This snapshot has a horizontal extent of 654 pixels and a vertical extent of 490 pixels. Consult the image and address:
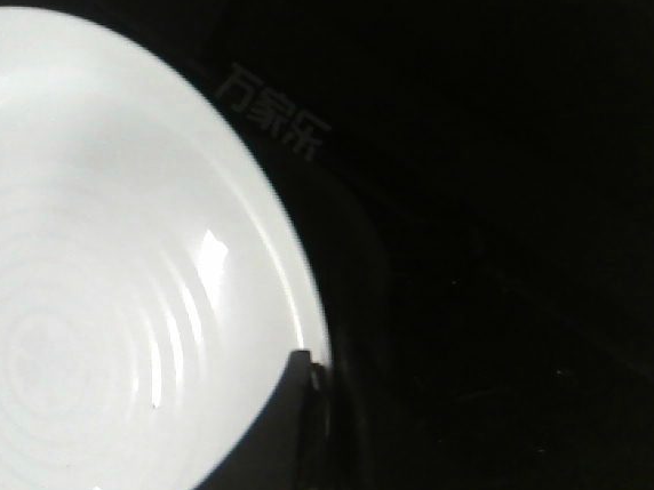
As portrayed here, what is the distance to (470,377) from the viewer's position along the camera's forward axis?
192 mm

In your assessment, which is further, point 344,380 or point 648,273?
point 648,273

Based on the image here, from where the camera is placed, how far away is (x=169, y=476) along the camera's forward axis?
13.1 cm

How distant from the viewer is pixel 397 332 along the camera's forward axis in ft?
0.63

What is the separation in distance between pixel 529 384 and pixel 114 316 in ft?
0.44

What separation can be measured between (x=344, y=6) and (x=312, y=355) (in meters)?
0.14

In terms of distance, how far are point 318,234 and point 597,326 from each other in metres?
0.10

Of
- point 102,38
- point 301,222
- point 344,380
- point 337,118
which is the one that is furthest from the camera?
point 337,118

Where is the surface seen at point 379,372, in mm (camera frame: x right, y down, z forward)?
(7, 18, 80)

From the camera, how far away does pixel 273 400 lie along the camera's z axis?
0.08 metres

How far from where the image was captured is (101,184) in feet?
0.44

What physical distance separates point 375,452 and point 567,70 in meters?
0.17

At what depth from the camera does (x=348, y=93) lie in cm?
20.1

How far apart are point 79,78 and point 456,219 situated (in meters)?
0.12

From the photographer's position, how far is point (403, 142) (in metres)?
0.20

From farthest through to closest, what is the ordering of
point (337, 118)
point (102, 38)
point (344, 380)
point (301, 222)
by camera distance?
point (337, 118)
point (301, 222)
point (102, 38)
point (344, 380)

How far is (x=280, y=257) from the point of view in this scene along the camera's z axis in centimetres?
11.9

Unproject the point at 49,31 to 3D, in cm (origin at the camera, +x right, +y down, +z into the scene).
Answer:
(-6.1, -4.7, 12.2)

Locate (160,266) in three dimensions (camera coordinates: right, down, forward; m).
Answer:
(-0.039, 0.005, 0.133)

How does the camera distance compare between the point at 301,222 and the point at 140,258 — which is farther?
the point at 301,222

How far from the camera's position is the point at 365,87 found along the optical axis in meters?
0.20

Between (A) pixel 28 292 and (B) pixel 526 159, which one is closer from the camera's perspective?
(A) pixel 28 292
